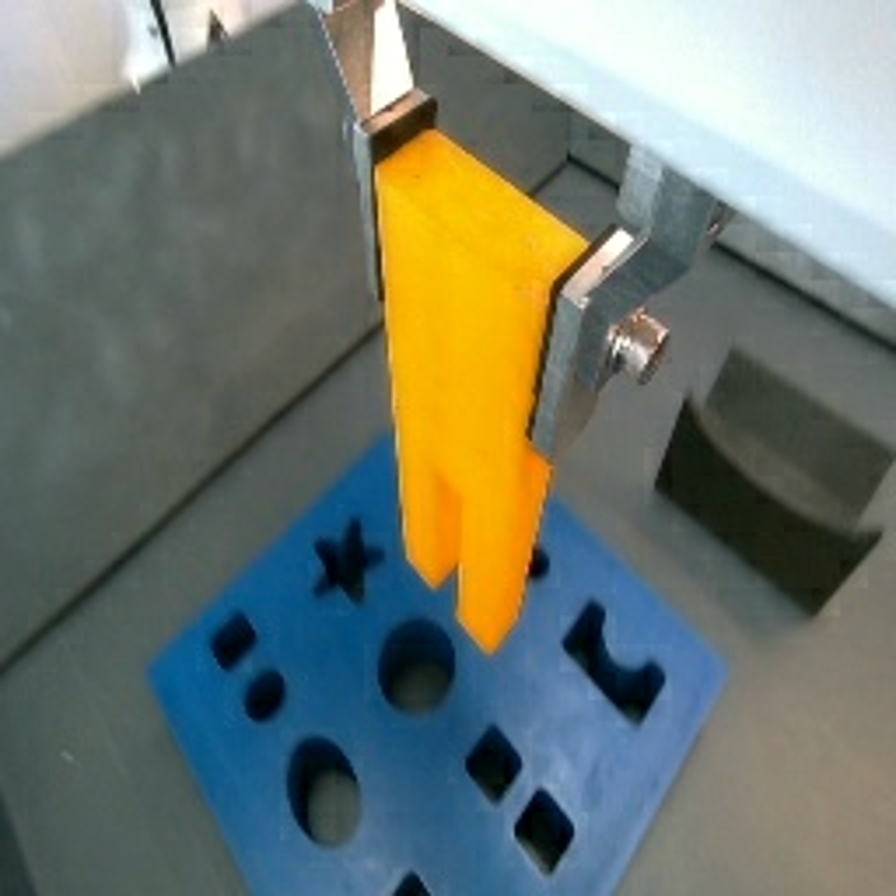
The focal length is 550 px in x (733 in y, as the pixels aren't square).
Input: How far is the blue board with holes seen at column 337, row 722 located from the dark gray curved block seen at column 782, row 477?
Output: 34 cm.
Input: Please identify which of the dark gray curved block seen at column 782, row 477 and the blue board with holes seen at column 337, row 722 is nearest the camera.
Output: The blue board with holes.
